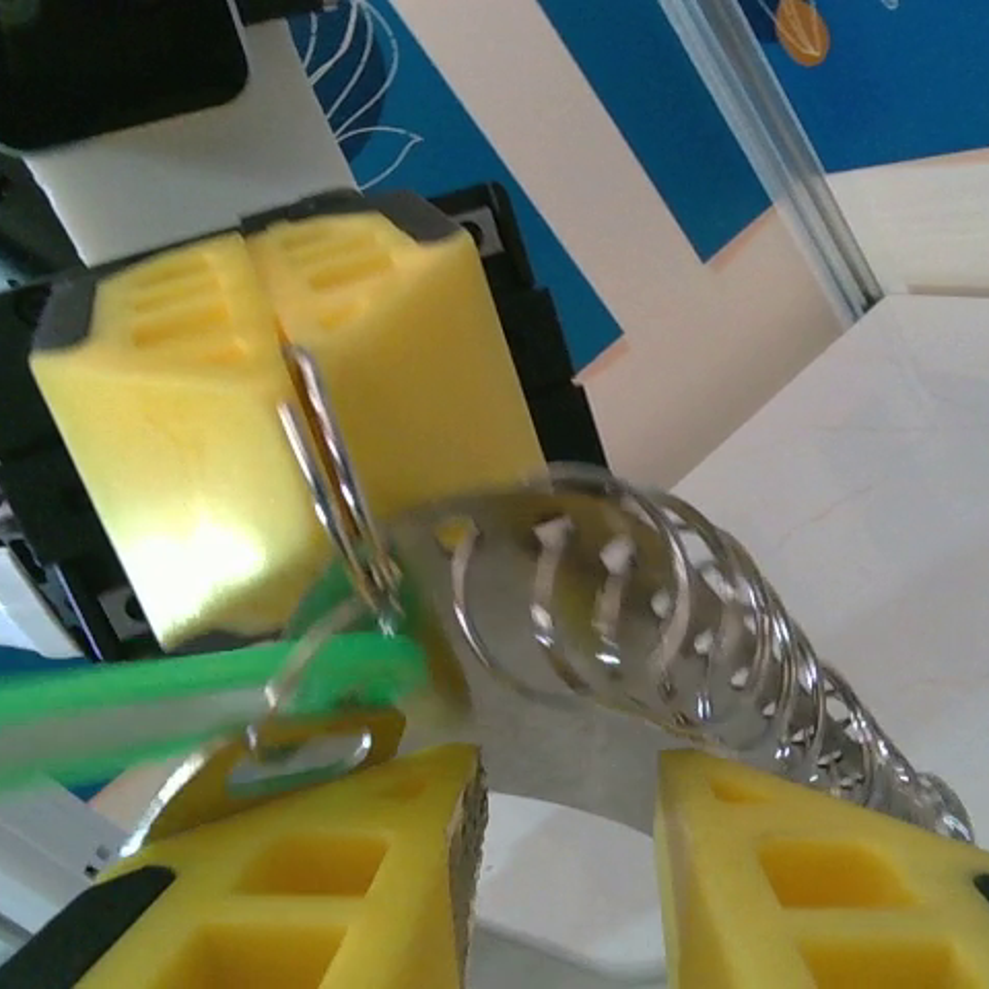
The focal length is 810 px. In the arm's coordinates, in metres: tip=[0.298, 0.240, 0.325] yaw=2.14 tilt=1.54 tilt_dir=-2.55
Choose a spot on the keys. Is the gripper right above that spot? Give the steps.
Keys: pixel (99, 726)
Spot straight below the gripper: (569, 783)
Gap right in the image: about -0.015 m
Gap up in the image: about -0.019 m, ignoring height (the point only appears above the landing spot because of the viewpoint)
Image right, in the arm's axes = (cos(yaw), sin(yaw)) = (cos(2.14), sin(2.14)) = (-0.539, 0.842)
Image up, in the arm's axes = (-sin(yaw), cos(yaw)) = (-0.842, -0.539)
Move = gap right * image right + gap up * image up = -0.015 * (-0.539, 0.842) + (-0.019) * (-0.842, -0.539) = (0.024, -0.002) m
New position = tip + move = (0.298, 0.240) + (0.024, -0.002) = (0.322, 0.238) m
Distance to move = sqrt(0.024^2 + (-0.002)^2) = 0.024 m
Lined up (within 0.02 m)? 0.024 >= 0.02, so no
